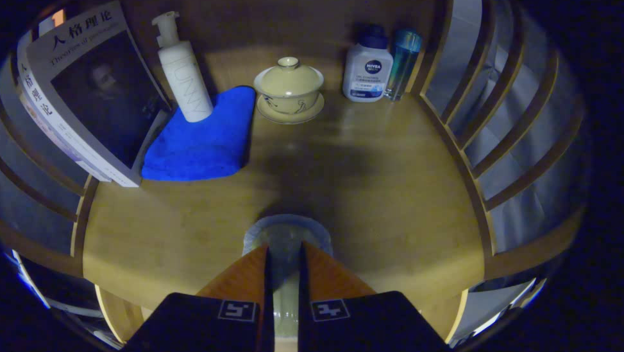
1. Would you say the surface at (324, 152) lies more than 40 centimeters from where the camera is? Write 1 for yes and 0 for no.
0
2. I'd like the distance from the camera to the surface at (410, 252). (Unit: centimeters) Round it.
Roughly 17 centimeters.
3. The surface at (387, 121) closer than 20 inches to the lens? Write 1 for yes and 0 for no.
1
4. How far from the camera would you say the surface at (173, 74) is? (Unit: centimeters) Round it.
Roughly 18 centimeters.
